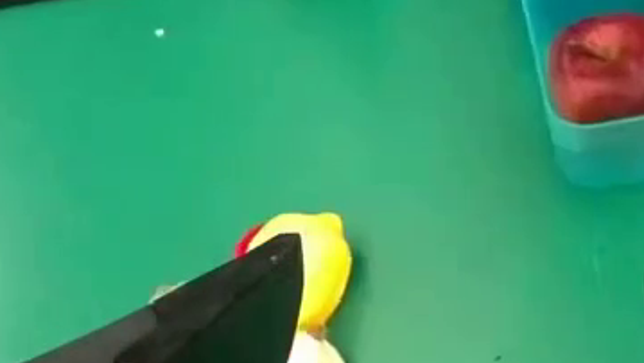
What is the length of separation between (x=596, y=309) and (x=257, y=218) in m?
0.204

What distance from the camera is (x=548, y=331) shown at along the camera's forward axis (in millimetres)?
271

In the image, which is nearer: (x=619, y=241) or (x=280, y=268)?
(x=280, y=268)

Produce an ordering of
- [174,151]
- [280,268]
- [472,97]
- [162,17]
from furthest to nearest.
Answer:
[162,17] → [174,151] → [472,97] → [280,268]

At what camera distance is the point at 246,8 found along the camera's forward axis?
1.613ft

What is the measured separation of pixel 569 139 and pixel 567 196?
5.8cm

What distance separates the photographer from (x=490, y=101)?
35.7 cm

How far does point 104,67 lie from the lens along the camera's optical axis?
0.508 metres

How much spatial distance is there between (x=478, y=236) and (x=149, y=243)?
0.680ft

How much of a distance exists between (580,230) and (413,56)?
0.173m

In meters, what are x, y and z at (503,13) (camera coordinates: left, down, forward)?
(-0.128, -0.119, 0.394)

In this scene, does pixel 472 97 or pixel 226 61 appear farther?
pixel 226 61

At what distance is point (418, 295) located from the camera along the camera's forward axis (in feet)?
1.004

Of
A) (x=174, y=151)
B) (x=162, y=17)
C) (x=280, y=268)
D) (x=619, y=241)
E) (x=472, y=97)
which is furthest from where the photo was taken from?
(x=162, y=17)

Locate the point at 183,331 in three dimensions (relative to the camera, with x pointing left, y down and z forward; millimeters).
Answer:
(16, 18, 74)

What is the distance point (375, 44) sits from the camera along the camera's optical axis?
42.0 cm

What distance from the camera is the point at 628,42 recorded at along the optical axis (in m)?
0.249

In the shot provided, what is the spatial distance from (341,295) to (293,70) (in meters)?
0.184

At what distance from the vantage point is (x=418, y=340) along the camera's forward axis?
294 millimetres

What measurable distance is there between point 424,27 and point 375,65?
46 mm

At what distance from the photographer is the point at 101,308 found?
0.374 m

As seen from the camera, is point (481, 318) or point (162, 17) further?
point (162, 17)

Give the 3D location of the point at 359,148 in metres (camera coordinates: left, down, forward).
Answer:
(-0.025, -0.021, 0.373)
